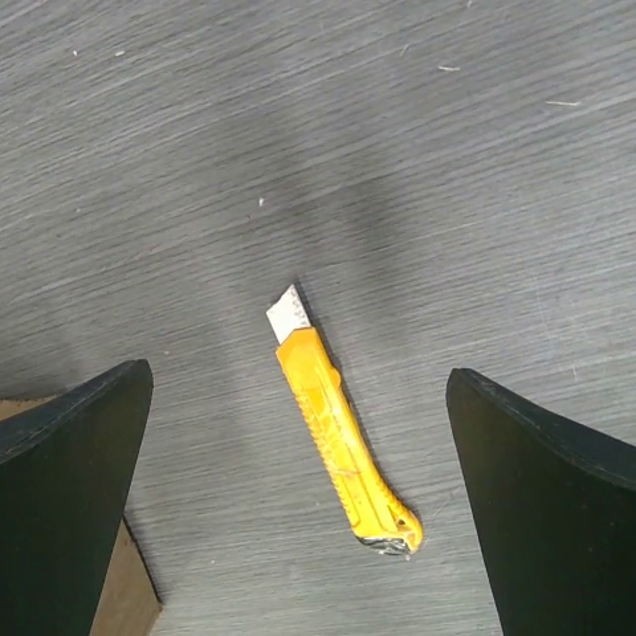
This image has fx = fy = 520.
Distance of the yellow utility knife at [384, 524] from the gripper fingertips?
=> 144 millimetres from the fingertips.
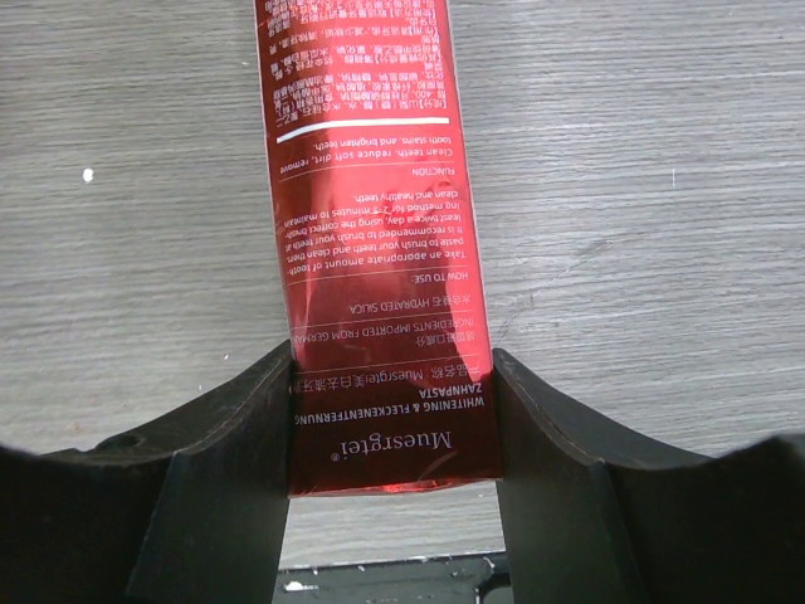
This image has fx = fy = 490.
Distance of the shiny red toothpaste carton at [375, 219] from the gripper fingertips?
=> 44 millimetres from the fingertips.
